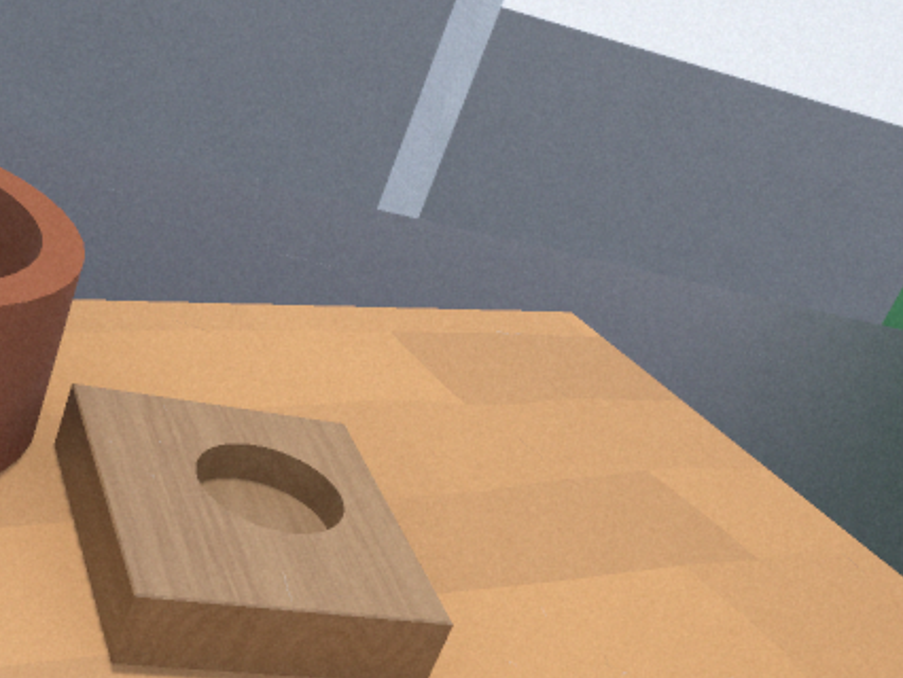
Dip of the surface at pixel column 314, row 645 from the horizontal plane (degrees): 90
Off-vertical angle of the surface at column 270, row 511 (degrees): 90
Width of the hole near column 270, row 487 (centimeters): 3.7
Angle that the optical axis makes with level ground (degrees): 22
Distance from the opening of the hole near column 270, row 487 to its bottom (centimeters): 1.0
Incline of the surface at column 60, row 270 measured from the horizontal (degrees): 1
